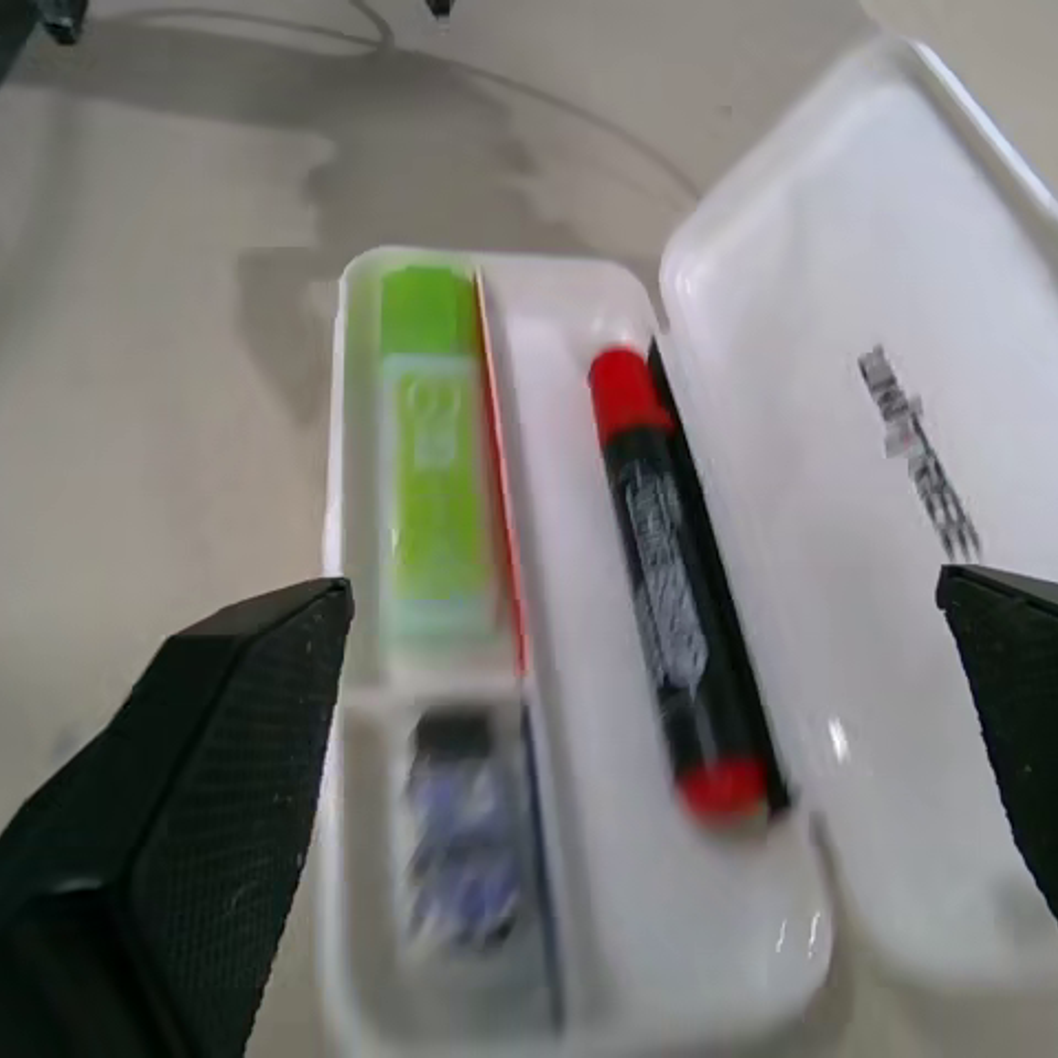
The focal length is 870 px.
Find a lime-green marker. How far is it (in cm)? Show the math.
Location: (437, 578)
Edge pixels: (382, 455), (486, 454)
Apparent span = √((486 − 382)² + (455 − 454)²) = 104 px
Physical span ≈ 2.3 cm
Distance = focal length × physical span ÷ apparent span = 870 × 2.3 ÷ 104 = 19.2 cm
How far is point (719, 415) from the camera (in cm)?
21.7
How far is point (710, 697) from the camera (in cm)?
16.9
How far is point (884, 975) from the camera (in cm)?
16.1
